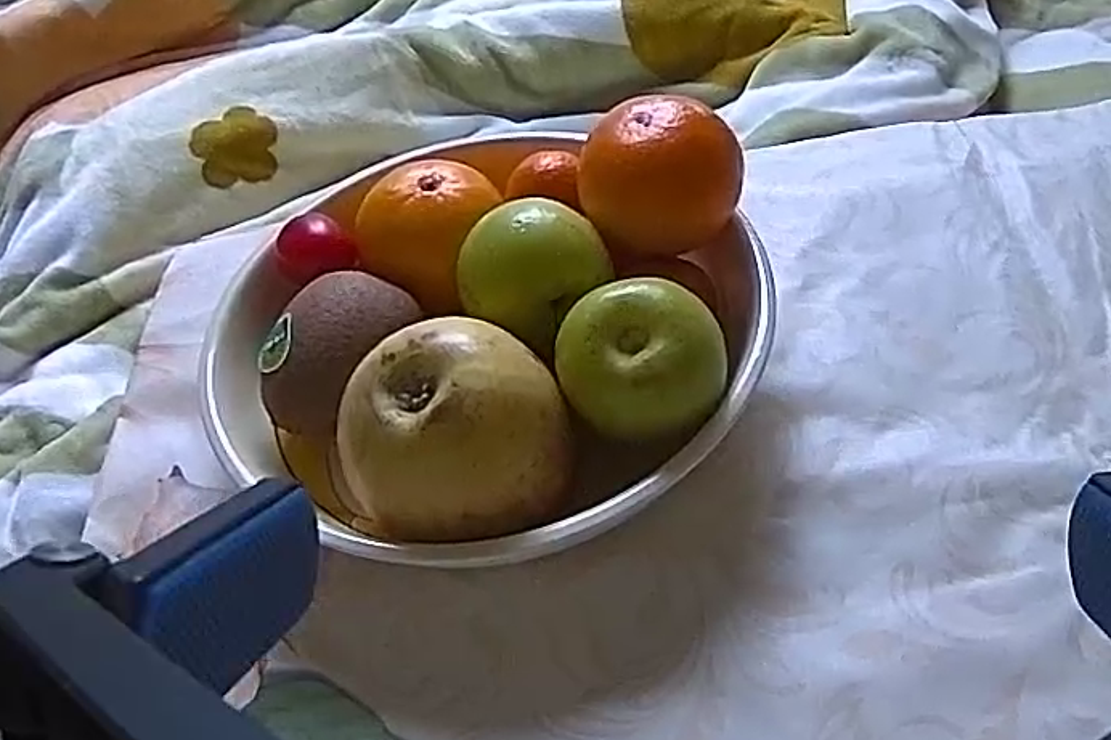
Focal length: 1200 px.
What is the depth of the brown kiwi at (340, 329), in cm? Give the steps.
Actual size ≈ 5.9 cm
Edges: (272, 418), (380, 278)
Size in pixels = √((380 - 272)² + (418 - 278)²) = 177 px
Depth = focal length · actual size / size in pixels = 1200 · 5.9 / 177 = 40.0 cm
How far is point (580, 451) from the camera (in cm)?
35.2
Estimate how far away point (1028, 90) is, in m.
0.825
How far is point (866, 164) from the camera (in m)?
0.488
